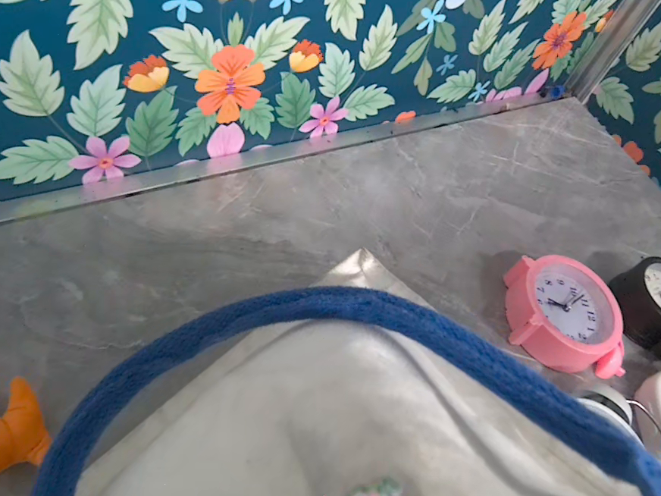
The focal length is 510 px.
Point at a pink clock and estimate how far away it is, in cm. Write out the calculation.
Pixel: (564, 315)
Edges: (562, 256), (566, 372)
Size in pixels = sqrt((566 - 562)^2 + (372 - 256)^2) = 116 px
Actual size ≈ 11.3 cm
Depth = focal length * actual size / size in pixels = 510 * 11.3 / 116 = 49.7 cm
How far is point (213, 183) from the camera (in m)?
0.524
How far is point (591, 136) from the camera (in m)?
0.757
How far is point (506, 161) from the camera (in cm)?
67.6
